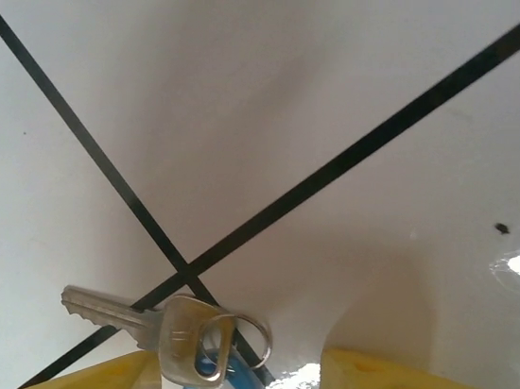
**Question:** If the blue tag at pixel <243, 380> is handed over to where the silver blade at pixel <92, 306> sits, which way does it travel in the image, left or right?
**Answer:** left

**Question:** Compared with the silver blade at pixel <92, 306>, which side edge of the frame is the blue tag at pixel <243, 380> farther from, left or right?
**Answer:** left

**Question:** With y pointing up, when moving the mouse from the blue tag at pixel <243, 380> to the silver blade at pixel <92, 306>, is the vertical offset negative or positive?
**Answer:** positive

